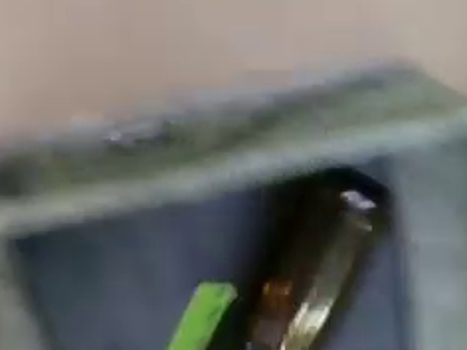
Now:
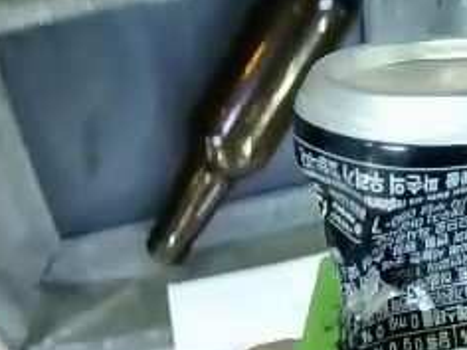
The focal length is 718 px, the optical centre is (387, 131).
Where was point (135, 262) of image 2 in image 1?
out of view
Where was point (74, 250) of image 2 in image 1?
out of view
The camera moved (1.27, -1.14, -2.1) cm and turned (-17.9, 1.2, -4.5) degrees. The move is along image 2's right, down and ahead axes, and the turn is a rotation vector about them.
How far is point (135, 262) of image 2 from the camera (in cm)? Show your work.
Same point in image 1: out of view, so can't triangulate
Estimated depth ≈ 43.4 cm
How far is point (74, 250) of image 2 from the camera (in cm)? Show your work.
Same point in image 1: out of view, so can't triangulate
Estimated depth ≈ 43.2 cm
